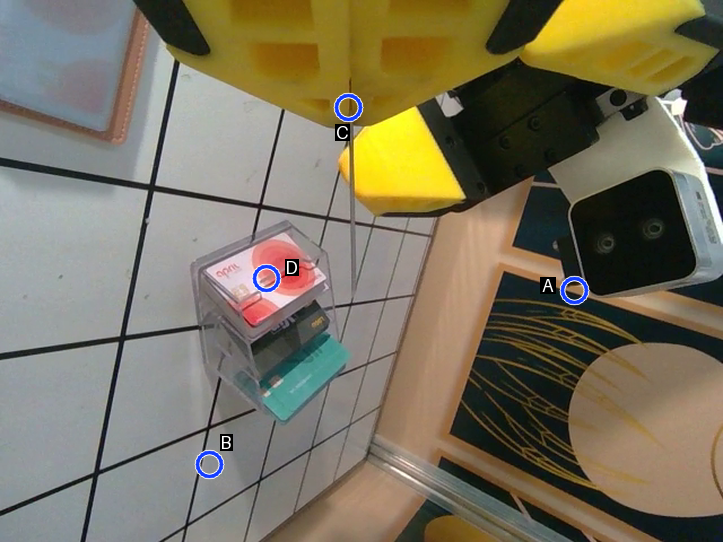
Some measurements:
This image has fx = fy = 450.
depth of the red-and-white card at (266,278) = 33.4 centimetres
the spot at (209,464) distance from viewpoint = 40.7 centimetres
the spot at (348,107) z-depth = 8.0 centimetres
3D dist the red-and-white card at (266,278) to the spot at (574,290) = 54.6 centimetres
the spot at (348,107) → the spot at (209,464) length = 41.2 centimetres
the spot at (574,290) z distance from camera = 69.8 centimetres
